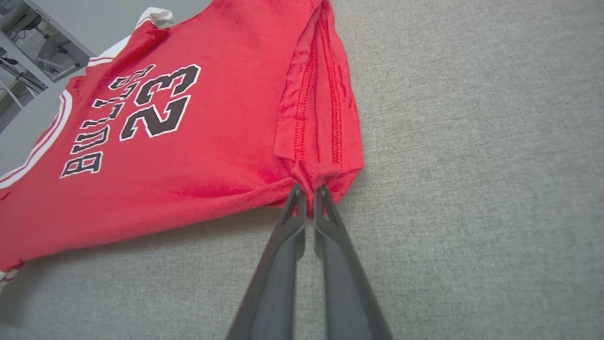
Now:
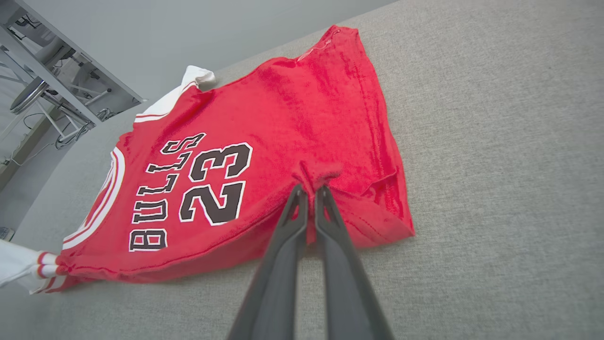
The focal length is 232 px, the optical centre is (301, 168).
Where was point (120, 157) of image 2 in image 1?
[68, 98]
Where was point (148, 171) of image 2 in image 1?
[94, 106]
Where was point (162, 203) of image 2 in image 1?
[104, 129]
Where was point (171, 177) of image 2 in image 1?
[117, 106]
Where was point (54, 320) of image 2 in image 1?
out of view
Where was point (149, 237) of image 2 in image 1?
[84, 161]
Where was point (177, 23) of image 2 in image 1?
out of view
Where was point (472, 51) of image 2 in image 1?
out of view
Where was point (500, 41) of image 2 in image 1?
out of view
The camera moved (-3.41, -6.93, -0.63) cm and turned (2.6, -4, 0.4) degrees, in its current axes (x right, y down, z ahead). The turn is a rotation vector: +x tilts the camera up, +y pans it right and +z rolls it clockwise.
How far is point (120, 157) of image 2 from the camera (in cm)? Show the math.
Match in image 1: (68, 98)
Lens distortion: too large to triangulate
Estimated depth ≈ 35.6 cm
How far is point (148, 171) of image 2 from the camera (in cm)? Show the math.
Match in image 1: (94, 106)
Lens distortion: too large to triangulate
Estimated depth ≈ 30.3 cm
